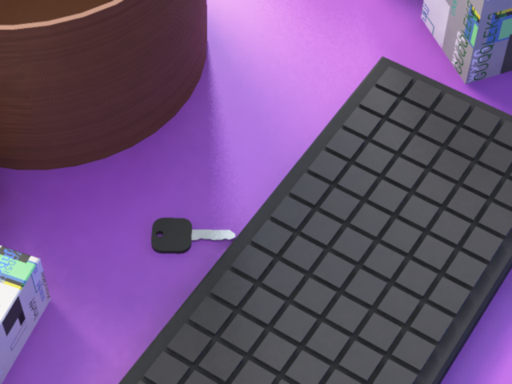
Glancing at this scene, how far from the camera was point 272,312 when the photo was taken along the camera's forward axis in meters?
0.577

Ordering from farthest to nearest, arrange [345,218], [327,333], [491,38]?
[491,38] → [345,218] → [327,333]

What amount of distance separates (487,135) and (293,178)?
11.4 centimetres

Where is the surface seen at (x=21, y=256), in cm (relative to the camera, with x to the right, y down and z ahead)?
(-11.7, 3.2, 57.0)

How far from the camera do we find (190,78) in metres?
0.675

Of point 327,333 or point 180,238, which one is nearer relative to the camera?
point 327,333

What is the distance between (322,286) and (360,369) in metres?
0.050

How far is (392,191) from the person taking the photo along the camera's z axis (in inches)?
24.53

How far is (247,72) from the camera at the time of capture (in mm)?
698

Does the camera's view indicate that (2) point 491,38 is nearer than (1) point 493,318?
No

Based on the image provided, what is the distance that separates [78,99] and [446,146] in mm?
206

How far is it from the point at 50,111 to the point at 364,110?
0.178m

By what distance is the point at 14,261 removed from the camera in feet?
1.864

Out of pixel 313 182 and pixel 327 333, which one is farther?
pixel 313 182

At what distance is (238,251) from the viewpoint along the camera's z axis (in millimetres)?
603

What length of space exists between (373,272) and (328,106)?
12.9 centimetres

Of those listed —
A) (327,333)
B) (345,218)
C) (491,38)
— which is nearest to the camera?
(327,333)

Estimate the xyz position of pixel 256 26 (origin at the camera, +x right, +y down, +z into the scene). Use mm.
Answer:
(0, -104, 722)

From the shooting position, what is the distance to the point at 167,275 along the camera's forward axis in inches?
24.02

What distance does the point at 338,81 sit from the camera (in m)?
0.694

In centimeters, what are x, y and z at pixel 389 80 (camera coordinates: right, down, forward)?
(7.8, -6.5, 67.2)

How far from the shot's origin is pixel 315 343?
566 millimetres

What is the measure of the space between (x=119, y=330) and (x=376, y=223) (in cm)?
14.6
